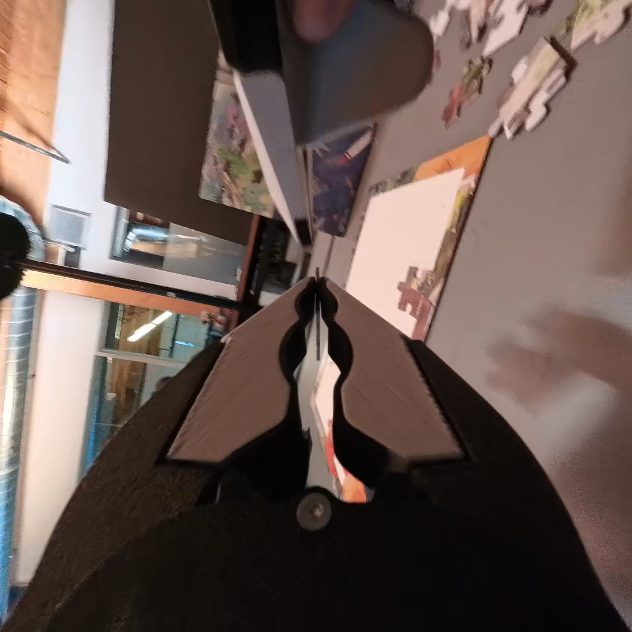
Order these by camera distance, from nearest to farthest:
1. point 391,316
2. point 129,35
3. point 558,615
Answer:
point 558,615 → point 391,316 → point 129,35

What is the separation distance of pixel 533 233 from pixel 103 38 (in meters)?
4.51

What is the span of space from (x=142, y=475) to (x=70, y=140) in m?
4.38

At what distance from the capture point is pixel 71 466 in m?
3.79

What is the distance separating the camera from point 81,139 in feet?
10.49

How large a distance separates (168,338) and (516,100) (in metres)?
4.65

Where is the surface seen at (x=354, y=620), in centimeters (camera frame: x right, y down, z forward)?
(0.5, 4.0, 4.1)

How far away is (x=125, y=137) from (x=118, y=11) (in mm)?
168

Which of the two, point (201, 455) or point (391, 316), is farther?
point (391, 316)

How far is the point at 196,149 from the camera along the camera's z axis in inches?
18.92

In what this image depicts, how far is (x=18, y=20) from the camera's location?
9.527ft

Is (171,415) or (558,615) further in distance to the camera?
(171,415)

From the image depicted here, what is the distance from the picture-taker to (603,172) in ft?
0.36

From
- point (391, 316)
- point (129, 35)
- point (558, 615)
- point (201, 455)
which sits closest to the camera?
point (558, 615)

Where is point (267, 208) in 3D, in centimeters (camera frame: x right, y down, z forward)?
(-7.1, -15.6, 45.1)

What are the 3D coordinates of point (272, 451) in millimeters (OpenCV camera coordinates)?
(-10, 30, 69)

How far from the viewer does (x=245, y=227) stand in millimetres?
497

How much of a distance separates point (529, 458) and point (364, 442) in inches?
1.33

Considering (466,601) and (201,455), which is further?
(201,455)

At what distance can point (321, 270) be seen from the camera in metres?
0.56

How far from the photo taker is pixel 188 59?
0.45 meters

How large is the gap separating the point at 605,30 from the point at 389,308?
0.605 feet

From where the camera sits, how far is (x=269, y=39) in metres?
0.08
